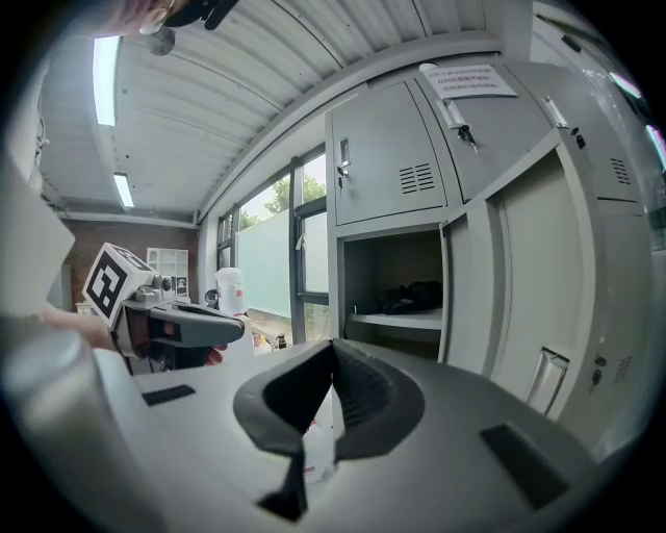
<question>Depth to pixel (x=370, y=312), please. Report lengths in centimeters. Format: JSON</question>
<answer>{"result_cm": 40.9}</answer>
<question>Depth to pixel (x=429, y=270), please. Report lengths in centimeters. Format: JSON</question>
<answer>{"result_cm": 60.7}</answer>
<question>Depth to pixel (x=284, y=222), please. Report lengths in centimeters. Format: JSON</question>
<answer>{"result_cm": 166.4}</answer>
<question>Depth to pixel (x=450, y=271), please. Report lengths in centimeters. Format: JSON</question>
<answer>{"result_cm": 25.1}</answer>
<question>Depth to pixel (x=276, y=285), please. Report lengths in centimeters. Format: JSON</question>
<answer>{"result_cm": 174.9}</answer>
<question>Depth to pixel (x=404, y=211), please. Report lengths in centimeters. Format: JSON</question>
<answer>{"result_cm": 30.5}</answer>
